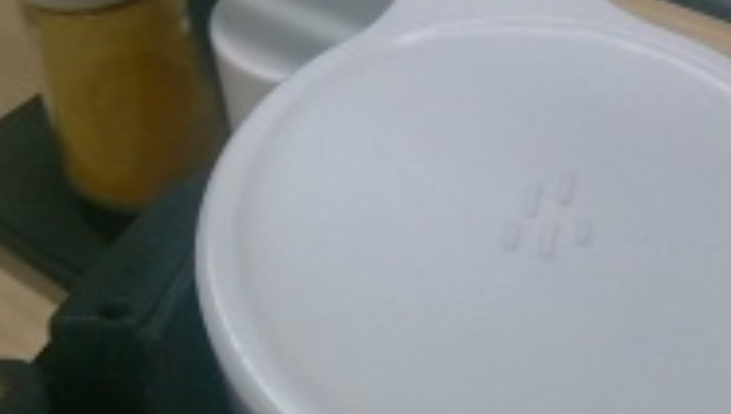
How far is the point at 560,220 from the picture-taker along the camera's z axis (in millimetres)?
76

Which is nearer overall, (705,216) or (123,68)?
(705,216)

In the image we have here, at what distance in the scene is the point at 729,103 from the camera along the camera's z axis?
84 millimetres

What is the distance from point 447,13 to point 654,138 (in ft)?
0.099

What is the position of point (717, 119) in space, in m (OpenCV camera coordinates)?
(0.035, -0.009, 0.082)

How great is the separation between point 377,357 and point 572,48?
4.2cm

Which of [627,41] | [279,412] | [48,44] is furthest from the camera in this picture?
[48,44]

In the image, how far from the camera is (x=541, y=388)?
0.215ft

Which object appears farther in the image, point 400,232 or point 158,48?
point 158,48

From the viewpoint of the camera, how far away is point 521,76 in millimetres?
88

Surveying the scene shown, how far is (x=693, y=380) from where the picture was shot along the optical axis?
0.065 m

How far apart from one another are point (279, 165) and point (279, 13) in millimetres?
130

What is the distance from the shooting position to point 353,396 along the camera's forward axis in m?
0.066

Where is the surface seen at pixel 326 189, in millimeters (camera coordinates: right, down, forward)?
(-4, -2, 80)

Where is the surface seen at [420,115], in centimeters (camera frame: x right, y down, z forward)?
(0.6, -0.9, 8.6)

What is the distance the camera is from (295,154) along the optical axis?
0.084m

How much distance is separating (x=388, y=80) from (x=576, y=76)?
0.065ft

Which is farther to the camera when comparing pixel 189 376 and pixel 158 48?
pixel 158 48

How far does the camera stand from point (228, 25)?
0.671 feet

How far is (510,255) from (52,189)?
32.4 cm

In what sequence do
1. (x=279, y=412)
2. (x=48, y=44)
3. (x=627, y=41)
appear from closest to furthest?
(x=279, y=412)
(x=627, y=41)
(x=48, y=44)

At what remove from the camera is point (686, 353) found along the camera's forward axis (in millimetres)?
67
